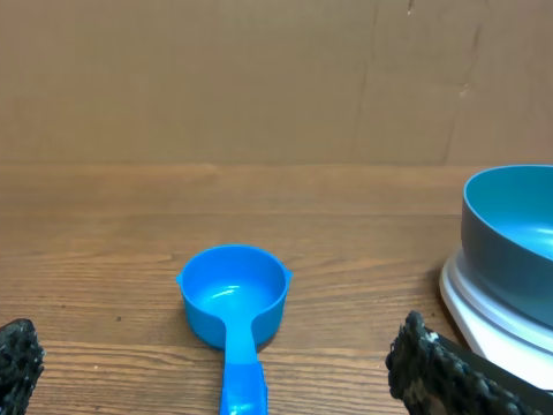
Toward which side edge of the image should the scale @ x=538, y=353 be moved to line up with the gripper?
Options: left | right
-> left
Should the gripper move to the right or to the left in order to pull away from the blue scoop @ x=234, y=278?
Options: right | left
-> left
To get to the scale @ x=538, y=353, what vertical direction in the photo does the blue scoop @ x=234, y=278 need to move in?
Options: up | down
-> down
